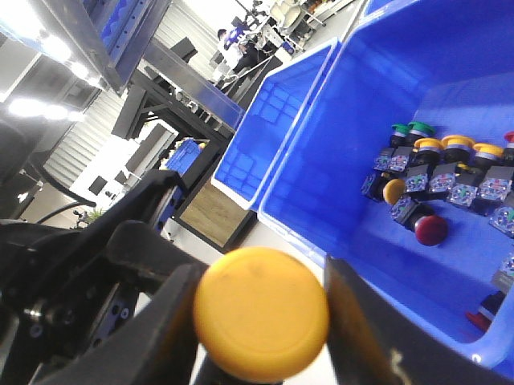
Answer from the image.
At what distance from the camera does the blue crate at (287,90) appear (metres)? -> 1.048 m
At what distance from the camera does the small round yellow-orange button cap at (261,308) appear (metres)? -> 0.098 m
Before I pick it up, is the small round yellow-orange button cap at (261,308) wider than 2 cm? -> yep
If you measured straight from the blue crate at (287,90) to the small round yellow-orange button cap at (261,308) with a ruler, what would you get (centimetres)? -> 99.4 cm
